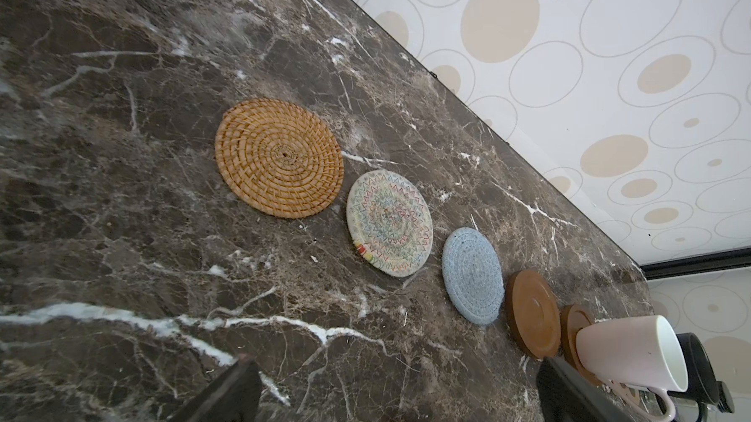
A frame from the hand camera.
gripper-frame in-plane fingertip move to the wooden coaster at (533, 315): Right: 18.4 cm and down: 19.6 cm.
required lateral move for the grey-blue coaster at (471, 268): Right.
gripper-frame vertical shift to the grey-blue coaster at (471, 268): Down: 11.8 cm.
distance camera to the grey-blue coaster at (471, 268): 34.1 cm.
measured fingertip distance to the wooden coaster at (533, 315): 34.9 cm.
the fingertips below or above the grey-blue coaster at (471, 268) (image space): Below.
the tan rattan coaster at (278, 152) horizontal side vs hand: Left.
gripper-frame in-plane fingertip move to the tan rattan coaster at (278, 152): Left: 10.1 cm and up: 2.4 cm.
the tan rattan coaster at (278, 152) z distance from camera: 24.3 cm.
